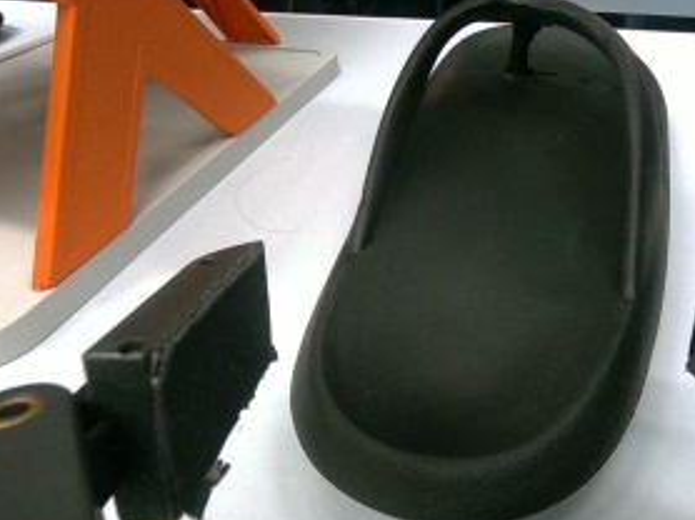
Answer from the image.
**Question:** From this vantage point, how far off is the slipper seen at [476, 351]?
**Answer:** 0.141 m

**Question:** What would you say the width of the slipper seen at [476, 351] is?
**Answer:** 0.092 m

